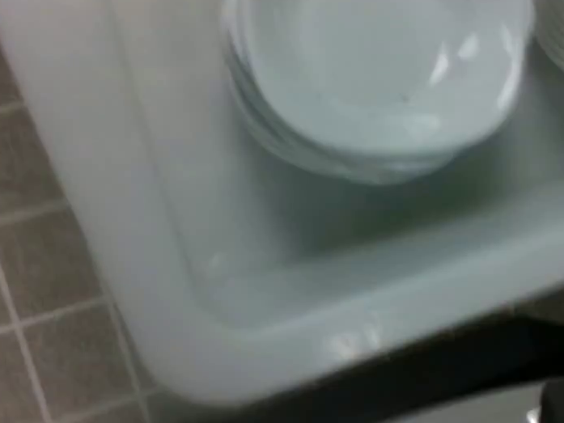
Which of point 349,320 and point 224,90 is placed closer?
point 349,320

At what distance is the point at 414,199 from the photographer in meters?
0.38

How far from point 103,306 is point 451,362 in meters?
0.17

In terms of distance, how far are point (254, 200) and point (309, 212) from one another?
28 mm

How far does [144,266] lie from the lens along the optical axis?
0.22m

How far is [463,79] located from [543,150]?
0.10m

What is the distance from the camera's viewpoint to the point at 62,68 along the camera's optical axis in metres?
0.21

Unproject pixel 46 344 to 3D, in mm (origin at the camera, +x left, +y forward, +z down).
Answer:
(103, 337, 59)

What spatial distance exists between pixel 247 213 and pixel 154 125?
60 mm

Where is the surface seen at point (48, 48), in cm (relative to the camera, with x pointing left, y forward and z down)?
(6.3, 21.3, -4.5)

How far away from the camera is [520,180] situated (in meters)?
0.39

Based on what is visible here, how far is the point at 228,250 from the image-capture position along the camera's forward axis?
1.179 ft

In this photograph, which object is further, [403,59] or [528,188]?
[528,188]

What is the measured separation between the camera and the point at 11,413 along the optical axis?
1.086ft

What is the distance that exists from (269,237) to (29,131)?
0.382ft

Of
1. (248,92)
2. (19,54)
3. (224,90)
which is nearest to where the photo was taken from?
(19,54)

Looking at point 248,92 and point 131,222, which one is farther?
point 248,92

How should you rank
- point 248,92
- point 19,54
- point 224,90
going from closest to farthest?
point 19,54
point 248,92
point 224,90

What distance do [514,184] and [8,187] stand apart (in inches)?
9.76

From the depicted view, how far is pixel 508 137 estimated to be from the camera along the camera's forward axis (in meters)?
0.39

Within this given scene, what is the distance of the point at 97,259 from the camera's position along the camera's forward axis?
0.22 meters

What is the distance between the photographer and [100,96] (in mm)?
218

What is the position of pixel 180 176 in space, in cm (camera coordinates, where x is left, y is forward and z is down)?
(4.8, 35.8, -1.6)
